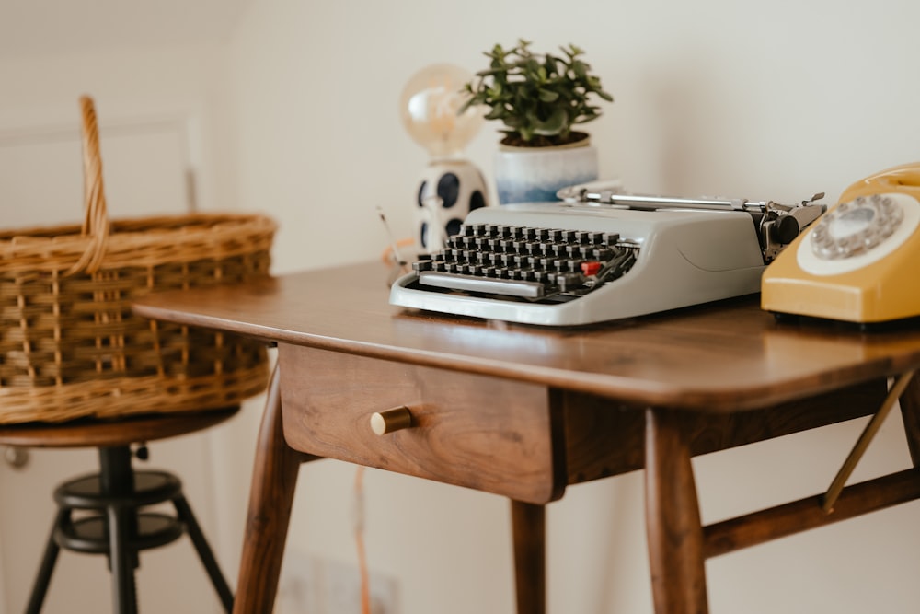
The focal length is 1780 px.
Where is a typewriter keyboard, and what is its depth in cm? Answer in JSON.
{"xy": [527, 262], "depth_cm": 186.0}
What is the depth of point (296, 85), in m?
2.925
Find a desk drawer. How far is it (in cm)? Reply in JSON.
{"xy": [439, 427], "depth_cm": 178.4}
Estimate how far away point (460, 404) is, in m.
1.762
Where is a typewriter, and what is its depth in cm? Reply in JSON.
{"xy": [600, 256], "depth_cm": 182.0}
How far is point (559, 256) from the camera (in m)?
1.863
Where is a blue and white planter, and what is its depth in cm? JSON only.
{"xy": [542, 171], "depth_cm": 212.7}
